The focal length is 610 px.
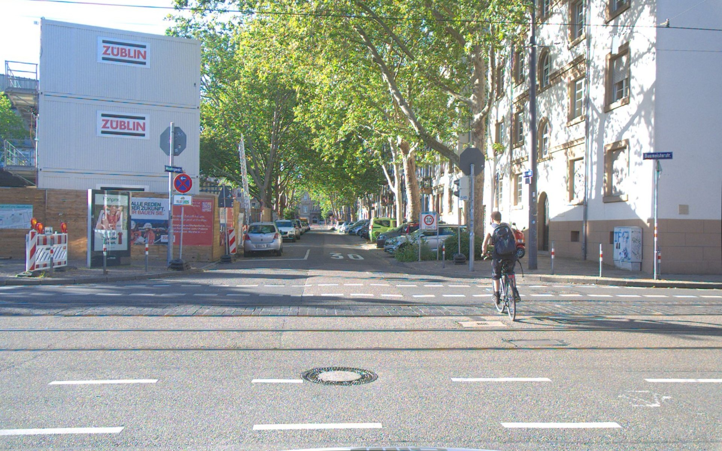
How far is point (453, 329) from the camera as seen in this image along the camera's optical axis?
9158mm

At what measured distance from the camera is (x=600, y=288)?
15.5 metres

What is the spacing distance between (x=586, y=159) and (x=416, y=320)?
16.4 meters

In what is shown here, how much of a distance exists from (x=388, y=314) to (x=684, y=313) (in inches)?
217

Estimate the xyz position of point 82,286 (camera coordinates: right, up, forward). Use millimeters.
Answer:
(-7004, -1528, 14967)

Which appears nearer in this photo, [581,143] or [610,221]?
[610,221]

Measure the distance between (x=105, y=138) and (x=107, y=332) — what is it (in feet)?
58.2

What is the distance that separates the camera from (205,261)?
23.8 meters

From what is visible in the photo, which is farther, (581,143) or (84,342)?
(581,143)

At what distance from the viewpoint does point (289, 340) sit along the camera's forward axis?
8.22 metres

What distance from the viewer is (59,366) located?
21.4 ft

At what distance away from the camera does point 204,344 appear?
25.4 feet

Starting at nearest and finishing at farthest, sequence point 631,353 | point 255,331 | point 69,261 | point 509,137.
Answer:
point 631,353 → point 255,331 → point 69,261 → point 509,137

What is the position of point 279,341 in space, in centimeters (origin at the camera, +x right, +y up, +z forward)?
(-116, -152, 808)

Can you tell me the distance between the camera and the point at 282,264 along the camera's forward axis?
22607 mm

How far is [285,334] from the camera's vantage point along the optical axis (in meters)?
8.70

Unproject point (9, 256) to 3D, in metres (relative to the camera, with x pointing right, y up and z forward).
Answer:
(-13.01, -1.19, 22.09)

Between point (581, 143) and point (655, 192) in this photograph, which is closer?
point (655, 192)

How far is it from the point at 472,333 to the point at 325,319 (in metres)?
2.49

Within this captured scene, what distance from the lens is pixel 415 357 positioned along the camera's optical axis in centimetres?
713

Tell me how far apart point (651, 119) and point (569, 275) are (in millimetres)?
5766

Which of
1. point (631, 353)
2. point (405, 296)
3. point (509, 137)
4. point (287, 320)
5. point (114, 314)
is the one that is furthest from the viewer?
point (509, 137)

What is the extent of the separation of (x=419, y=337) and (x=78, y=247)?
18.4 m
